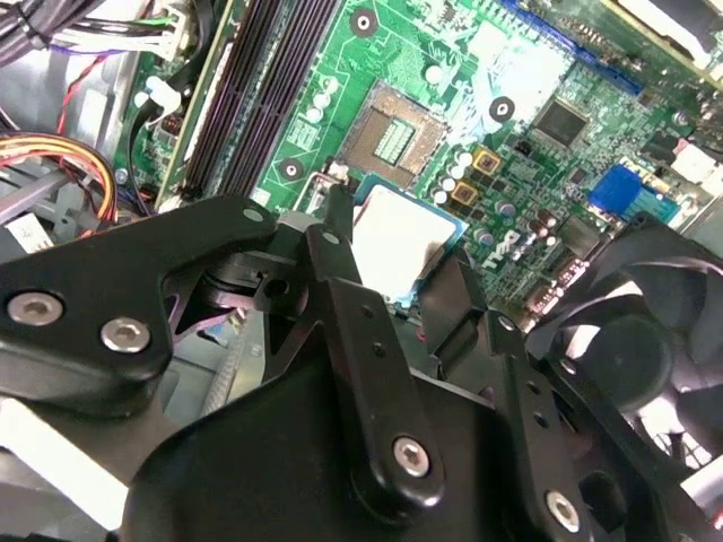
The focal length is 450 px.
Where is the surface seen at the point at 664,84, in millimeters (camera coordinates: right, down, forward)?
(113, -69, 164)

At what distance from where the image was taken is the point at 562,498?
70mm

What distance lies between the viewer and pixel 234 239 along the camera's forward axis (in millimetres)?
96

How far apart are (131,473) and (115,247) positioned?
39 millimetres

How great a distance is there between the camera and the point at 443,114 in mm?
212

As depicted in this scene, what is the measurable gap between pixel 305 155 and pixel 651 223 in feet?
0.506

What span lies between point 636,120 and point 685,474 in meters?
0.162

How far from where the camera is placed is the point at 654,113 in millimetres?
212

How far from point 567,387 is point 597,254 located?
12.0 centimetres

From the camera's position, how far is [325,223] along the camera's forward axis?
0.410 ft

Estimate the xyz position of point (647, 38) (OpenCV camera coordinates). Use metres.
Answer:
(0.086, -0.069, 0.132)

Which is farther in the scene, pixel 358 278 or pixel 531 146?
pixel 531 146

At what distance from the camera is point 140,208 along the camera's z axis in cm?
21.9

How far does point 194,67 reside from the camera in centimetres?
17.7

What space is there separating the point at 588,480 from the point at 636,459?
0.44 inches

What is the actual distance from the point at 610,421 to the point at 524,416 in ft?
0.116

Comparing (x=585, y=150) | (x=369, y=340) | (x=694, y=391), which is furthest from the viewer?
(x=585, y=150)

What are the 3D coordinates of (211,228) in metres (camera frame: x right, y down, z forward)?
(-0.032, -0.008, 0.095)

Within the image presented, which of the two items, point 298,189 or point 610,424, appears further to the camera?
point 298,189

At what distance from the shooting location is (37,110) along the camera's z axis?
22.3 centimetres

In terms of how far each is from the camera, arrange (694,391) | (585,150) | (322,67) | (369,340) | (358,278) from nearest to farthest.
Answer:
(369,340) < (358,278) < (694,391) < (322,67) < (585,150)

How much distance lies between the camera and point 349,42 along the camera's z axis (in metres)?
0.196

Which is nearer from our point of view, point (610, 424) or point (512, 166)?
point (610, 424)
